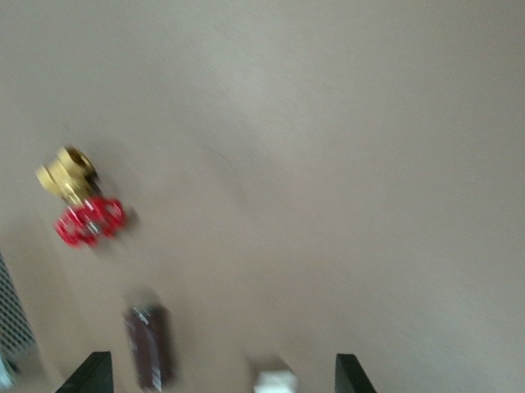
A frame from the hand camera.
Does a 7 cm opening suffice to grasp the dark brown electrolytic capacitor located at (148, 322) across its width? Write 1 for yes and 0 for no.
1
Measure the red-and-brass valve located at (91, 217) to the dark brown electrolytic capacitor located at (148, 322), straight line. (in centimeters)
9.4
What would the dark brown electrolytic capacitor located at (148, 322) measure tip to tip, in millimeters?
68
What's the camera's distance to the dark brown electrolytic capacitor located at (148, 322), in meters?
0.303
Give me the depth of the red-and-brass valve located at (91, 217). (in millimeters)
272
